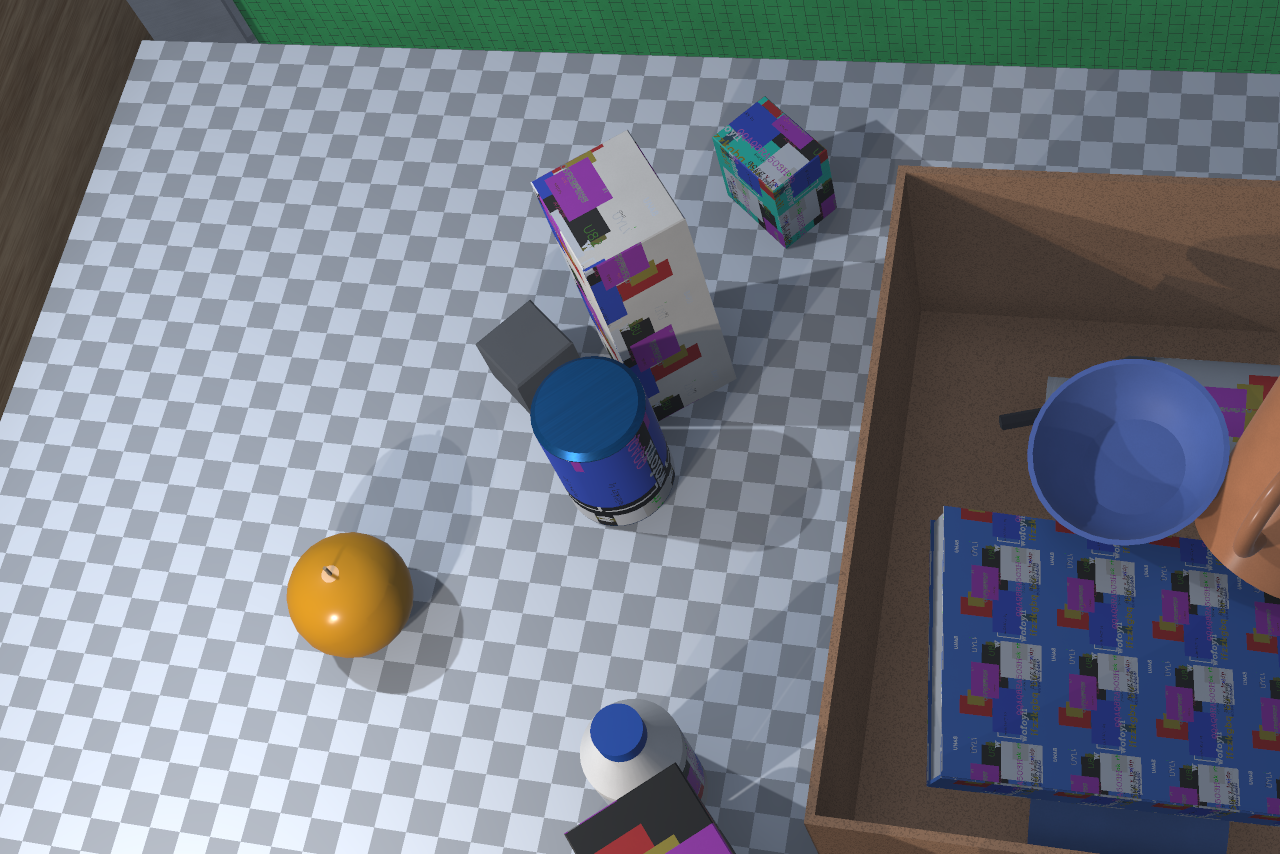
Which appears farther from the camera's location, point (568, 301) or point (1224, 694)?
point (568, 301)

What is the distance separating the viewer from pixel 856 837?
2.951ft

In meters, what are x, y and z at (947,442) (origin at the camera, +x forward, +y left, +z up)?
(1.151, -0.201, -0.010)

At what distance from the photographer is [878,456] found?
1.032m

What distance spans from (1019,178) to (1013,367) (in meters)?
0.170

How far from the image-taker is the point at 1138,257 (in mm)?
1089

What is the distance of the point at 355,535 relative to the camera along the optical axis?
1.141 metres

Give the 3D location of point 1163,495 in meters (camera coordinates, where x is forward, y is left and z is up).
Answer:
(0.975, -0.290, -0.038)

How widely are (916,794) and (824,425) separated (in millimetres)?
257

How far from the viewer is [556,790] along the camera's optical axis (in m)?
1.103

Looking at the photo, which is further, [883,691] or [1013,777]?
[883,691]

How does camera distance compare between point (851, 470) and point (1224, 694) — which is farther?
point (851, 470)

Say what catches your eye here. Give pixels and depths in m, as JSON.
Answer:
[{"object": "can", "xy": [603, 440], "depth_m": 1.081}, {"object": "box", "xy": [637, 272], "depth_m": 1.049}]

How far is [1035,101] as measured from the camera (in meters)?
1.258

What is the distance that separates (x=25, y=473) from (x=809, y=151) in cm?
61.5

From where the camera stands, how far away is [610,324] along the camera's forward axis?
3.544 feet

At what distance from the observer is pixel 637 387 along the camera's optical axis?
43.04 inches

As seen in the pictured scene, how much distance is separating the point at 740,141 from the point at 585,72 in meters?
0.199
